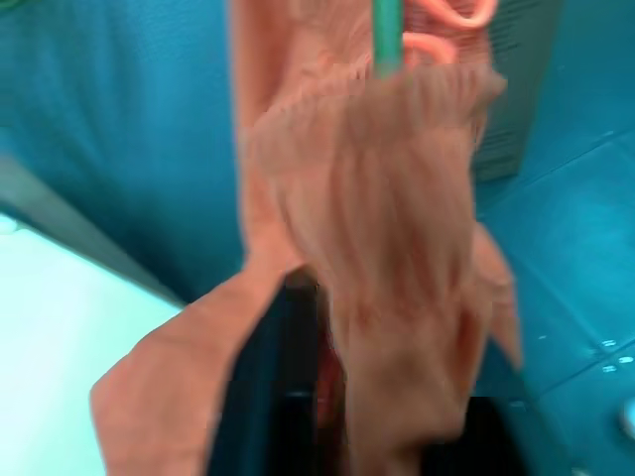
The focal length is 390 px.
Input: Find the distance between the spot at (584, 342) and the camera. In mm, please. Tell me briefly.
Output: From the lens, the spot at (584, 342) is about 826 mm away.
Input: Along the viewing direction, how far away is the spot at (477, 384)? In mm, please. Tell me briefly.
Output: From where the picture was taken, the spot at (477, 384) is about 60 mm away.
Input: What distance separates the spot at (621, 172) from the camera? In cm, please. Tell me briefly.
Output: The spot at (621, 172) has a depth from the camera of 90.4 cm.
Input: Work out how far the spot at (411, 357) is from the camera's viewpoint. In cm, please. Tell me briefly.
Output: From the viewpoint of this photo, the spot at (411, 357) is 6.2 cm away.
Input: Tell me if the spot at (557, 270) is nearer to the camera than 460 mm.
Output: No
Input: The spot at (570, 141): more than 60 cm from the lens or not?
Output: Yes
